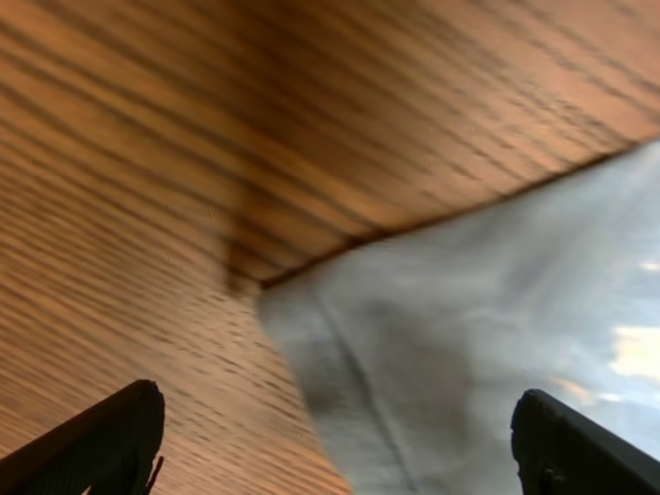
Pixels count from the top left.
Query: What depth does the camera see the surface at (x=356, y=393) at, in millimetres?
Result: 125 millimetres.
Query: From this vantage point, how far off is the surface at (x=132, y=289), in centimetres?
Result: 12.0 centimetres.
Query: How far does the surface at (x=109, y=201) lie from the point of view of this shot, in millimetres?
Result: 112 millimetres.
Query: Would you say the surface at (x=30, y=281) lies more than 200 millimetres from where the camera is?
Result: No.
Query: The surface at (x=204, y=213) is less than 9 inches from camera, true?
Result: Yes.
